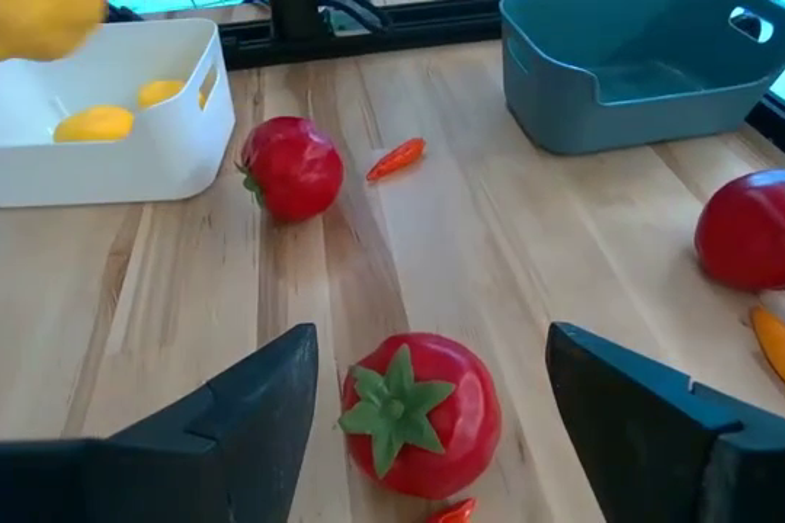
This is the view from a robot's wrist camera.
Would the white tray at (83, 160) need to move right or left in this photo to end up aligned with the gripper? right
quick one: in the image, would the red tomato at (417, 410) go down or up to get to the white tray at (83, 160)? up
Depth from the camera, the white tray at (83, 160) as reference: is the red tomato at (417, 410) farther or closer? closer
which direction does the red tomato at (417, 410) need to be dragged to reach the white tray at (83, 160), right or left? left
